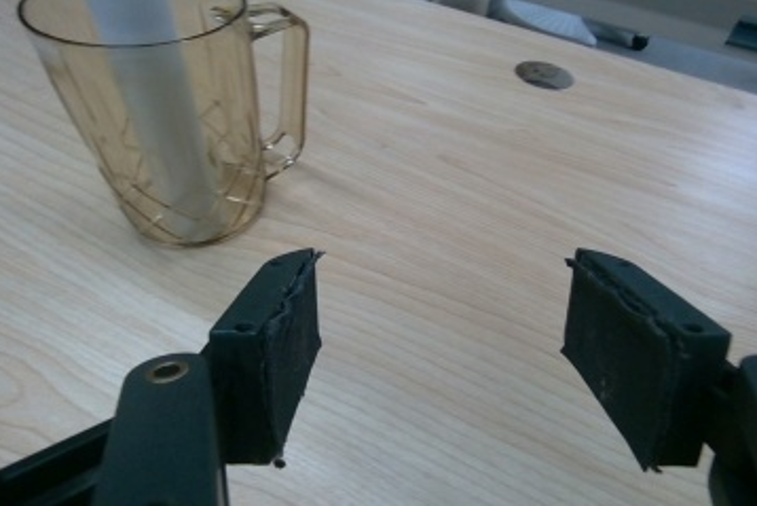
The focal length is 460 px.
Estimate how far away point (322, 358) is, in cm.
18.9
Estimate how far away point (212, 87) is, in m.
0.174
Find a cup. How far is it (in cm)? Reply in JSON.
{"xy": [159, 125], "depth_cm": 17.2}
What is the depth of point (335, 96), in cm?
32.9
